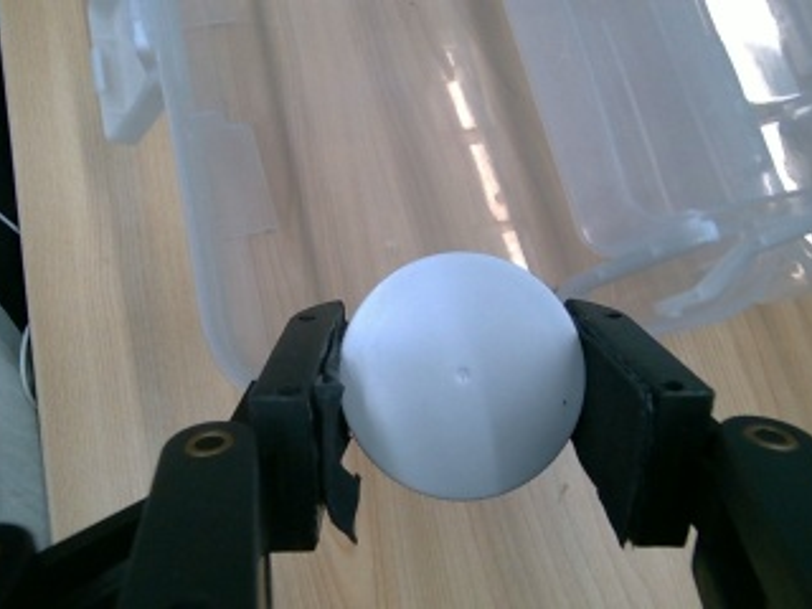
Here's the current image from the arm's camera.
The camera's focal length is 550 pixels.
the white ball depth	8.7 centimeters
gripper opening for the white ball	3.9 centimeters
